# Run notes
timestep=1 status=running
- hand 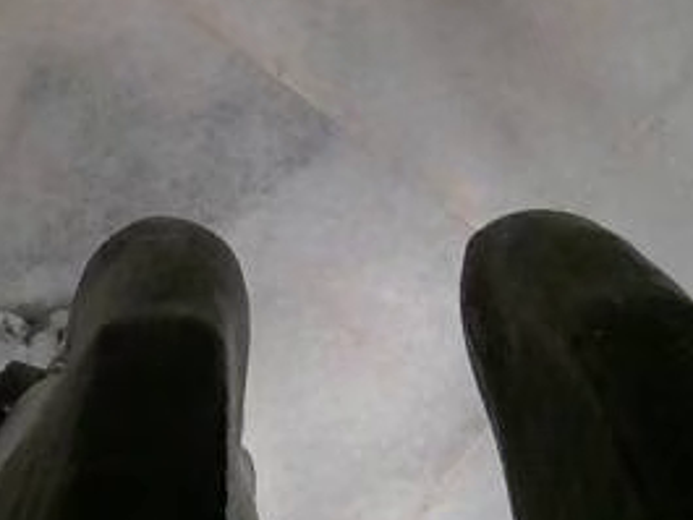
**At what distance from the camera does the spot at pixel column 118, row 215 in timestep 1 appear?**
613 mm

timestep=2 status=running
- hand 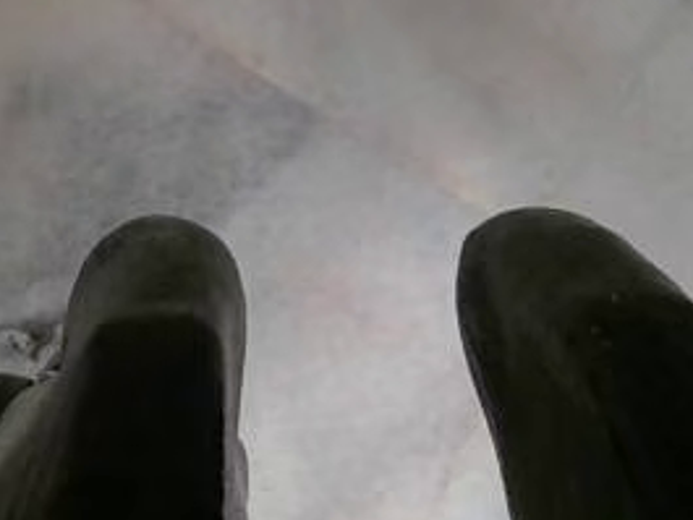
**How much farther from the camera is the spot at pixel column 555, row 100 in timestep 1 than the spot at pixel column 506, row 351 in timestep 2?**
558 mm

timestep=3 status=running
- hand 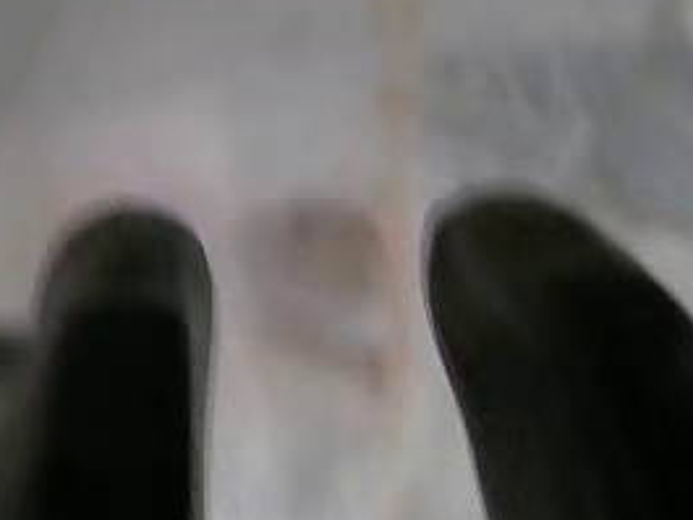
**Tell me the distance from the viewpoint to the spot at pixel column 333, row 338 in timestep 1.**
640 mm

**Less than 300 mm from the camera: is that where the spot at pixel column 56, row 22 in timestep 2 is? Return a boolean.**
False

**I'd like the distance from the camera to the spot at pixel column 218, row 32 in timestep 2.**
614 mm

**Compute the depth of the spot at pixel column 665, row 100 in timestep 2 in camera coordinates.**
657 mm

